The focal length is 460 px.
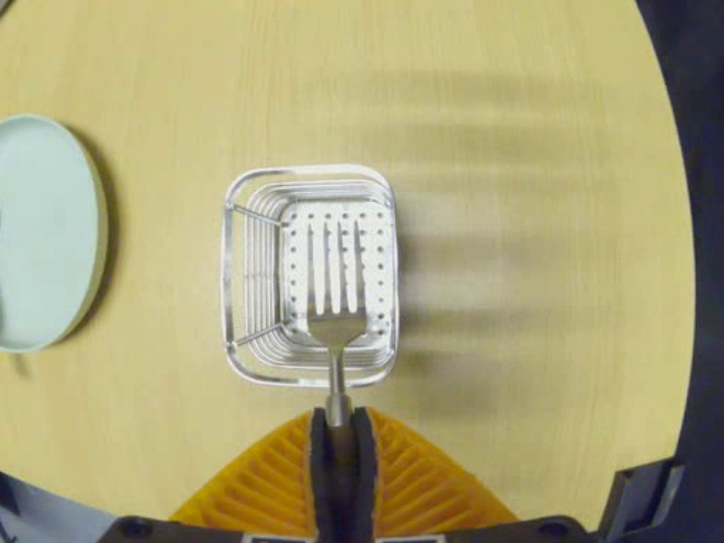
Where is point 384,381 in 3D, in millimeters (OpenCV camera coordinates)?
(15, 83, 291)

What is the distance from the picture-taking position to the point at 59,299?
30.0 centimetres

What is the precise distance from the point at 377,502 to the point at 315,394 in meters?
0.21

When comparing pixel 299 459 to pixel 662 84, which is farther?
pixel 662 84

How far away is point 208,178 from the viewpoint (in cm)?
30.3

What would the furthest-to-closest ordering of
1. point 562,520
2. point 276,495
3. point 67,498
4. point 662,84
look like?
point 67,498, point 662,84, point 276,495, point 562,520

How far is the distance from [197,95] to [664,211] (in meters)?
0.37

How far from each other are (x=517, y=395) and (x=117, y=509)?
34.7cm

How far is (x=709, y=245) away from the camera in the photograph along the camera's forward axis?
29.0 cm

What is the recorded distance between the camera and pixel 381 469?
108 millimetres

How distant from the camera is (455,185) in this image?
0.966ft

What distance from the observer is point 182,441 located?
300 mm

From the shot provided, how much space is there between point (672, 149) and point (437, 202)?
0.658 ft

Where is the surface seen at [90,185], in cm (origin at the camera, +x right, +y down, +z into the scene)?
(-19.1, -6.3, 27.5)

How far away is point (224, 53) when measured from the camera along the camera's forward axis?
305 mm

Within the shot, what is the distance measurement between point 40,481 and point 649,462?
0.53 metres

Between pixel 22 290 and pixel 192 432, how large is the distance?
0.633ft

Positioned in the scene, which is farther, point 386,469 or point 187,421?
point 187,421

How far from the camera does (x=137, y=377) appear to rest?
0.991 feet

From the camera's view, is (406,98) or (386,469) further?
(406,98)

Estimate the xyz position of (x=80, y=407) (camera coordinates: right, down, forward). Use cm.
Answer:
(-22.4, 13.6, 30.5)

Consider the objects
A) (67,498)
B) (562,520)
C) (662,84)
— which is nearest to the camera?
(562,520)

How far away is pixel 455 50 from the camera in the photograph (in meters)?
0.29
